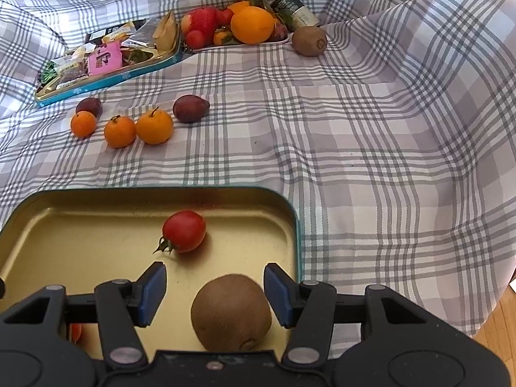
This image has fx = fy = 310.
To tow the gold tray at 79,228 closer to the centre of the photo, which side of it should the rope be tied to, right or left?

Right

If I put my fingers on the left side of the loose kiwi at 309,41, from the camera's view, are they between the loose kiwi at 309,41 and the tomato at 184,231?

Yes

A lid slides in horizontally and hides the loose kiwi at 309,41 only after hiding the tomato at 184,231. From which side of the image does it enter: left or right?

Left

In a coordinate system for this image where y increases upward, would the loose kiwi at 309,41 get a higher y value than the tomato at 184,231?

Yes

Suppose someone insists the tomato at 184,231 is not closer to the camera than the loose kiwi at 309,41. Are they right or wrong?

Wrong

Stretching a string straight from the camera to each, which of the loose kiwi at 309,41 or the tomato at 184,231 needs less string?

The tomato

